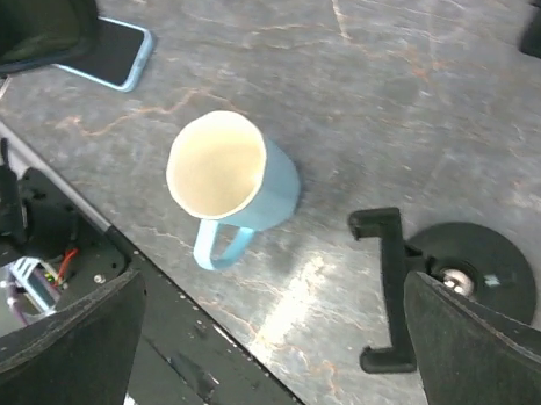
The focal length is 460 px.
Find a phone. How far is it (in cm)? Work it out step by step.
Position in the image: (113, 65)
Endpoints: (95, 80), (118, 21)
Apparent span = √((118 - 95)² + (80 - 21)²) = 63 px
Actual span ≈ 7.6 cm
Depth = focal length × actual span / apparent span = 460 × 7.6 / 63 = 55.5 cm
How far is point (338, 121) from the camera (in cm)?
42.5
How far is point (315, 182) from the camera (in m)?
0.424
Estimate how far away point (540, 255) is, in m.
0.347
